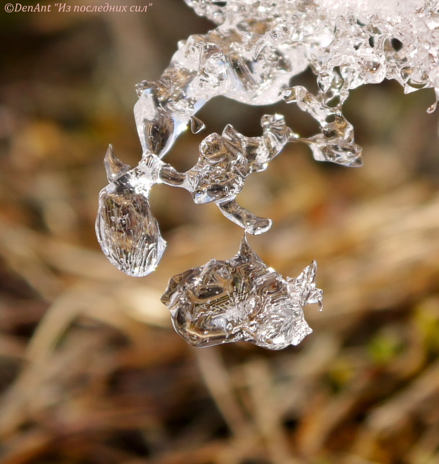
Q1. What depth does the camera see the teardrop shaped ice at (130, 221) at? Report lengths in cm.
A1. 14.4

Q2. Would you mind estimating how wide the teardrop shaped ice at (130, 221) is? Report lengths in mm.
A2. 10

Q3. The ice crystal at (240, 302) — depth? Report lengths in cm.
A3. 14.9

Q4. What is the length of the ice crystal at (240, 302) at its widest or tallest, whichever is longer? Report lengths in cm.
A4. 2.7

